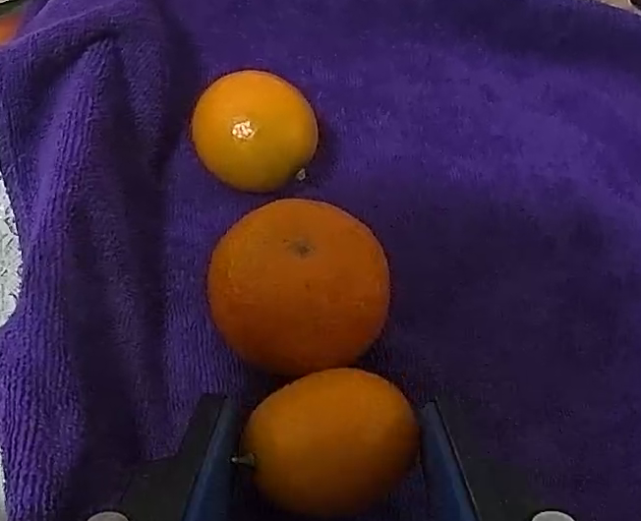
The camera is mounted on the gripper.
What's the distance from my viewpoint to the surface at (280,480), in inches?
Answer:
4.4 inches
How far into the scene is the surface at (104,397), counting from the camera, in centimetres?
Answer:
11.5 centimetres
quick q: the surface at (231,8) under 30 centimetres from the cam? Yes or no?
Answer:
yes
